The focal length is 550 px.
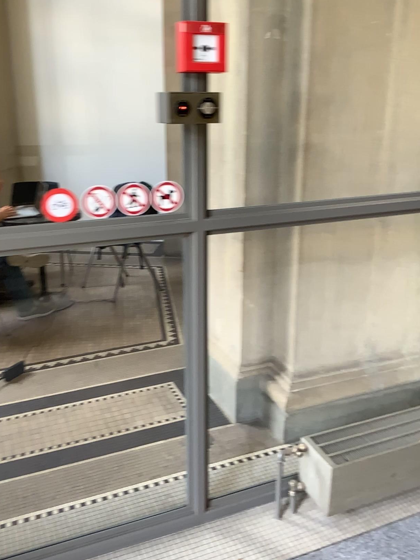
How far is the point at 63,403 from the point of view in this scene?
291 cm

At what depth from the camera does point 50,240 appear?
1587mm

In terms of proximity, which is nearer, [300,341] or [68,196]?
[68,196]

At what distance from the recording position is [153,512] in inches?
83.6

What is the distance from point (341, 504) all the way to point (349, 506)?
8 centimetres

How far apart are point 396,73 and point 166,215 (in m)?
1.36

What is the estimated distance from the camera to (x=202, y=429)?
6.65 feet

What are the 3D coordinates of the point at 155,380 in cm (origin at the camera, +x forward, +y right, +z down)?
(313, -30, 57)

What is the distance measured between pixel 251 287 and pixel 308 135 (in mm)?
746

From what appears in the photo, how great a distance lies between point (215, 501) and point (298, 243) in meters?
1.12

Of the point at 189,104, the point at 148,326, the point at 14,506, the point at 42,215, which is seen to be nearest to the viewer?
the point at 189,104

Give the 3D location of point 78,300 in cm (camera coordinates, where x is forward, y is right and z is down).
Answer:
(430, -103, 16)

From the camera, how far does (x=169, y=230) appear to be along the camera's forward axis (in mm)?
1724

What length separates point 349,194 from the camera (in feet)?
8.03

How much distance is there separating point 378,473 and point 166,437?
3.23ft

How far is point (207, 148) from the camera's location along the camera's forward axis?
2478 millimetres

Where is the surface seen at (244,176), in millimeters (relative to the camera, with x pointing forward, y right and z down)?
(2444, 151, -462)

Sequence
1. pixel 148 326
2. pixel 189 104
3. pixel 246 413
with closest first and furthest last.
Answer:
pixel 189 104 → pixel 246 413 → pixel 148 326

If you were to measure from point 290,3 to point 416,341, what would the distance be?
176 centimetres

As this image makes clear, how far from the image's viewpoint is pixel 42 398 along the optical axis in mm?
2958

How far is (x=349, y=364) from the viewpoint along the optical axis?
2.75m

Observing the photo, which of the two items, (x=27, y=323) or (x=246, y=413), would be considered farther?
(x=27, y=323)

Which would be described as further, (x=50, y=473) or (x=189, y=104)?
(x=50, y=473)
